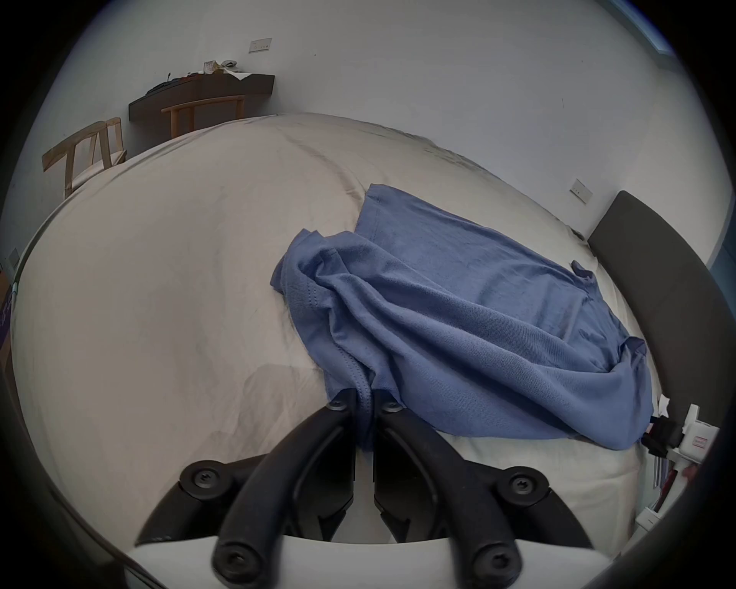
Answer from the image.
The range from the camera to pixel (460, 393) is 4.5 in.
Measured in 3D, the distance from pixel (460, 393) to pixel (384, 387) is 1.9 in.
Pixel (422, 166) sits 19.5 in from the camera.
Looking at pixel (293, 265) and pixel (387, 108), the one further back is pixel (387, 108).
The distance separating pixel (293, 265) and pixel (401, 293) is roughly 3.0 in.
